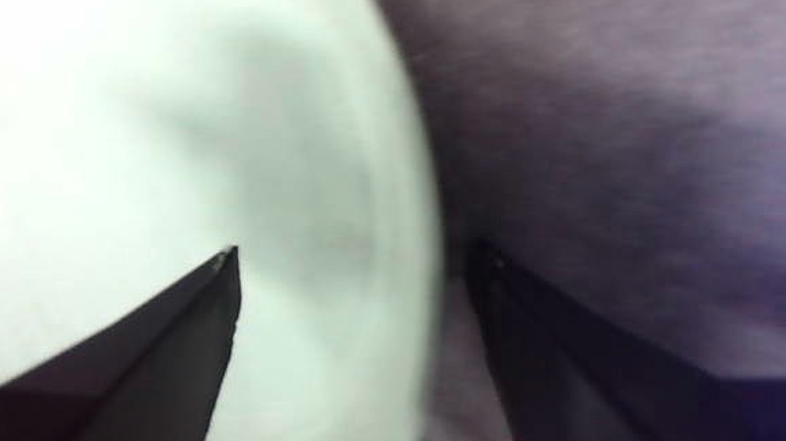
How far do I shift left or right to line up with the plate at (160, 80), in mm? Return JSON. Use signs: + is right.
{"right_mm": -53}

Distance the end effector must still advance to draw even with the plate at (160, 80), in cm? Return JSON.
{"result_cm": 4.6}

